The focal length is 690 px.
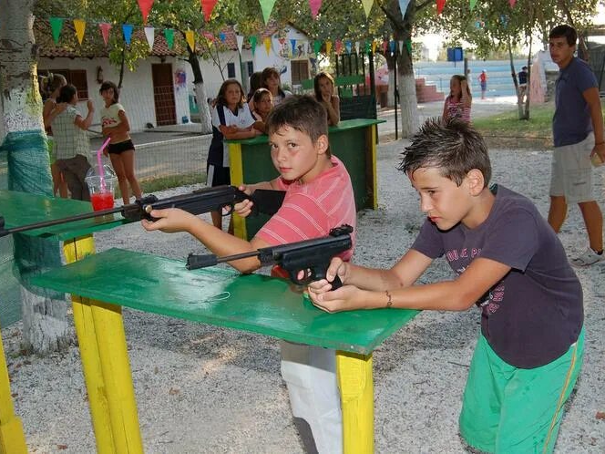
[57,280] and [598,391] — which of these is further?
[598,391]

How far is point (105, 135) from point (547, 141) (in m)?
8.85

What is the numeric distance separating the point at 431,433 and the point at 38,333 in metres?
2.61

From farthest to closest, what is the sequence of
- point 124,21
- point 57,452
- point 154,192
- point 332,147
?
point 124,21, point 154,192, point 332,147, point 57,452

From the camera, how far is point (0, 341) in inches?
120

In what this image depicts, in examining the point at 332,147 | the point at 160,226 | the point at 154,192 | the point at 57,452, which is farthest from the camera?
the point at 154,192

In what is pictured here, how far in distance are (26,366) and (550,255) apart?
3.47 meters

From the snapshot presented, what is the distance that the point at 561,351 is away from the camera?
7.01 feet

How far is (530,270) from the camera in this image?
6.83 feet

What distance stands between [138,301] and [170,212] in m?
0.30

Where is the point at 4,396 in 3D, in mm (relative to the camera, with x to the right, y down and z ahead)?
(-1325, 751, 3077)

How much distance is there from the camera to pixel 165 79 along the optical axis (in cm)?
2787

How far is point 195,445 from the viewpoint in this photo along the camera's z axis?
333cm

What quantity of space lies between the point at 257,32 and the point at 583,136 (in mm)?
20083

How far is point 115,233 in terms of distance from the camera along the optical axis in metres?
7.93

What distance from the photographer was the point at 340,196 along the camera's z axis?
2411 millimetres

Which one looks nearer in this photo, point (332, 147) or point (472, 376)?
point (472, 376)

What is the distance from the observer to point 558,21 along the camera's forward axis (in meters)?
17.0

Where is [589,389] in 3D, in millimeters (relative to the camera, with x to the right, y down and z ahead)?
(1505, 851, 3611)

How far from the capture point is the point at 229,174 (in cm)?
711

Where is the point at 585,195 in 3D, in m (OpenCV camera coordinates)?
(2.15, -0.24, 5.25)

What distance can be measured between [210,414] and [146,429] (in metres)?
0.33

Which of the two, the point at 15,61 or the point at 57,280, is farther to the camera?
the point at 15,61
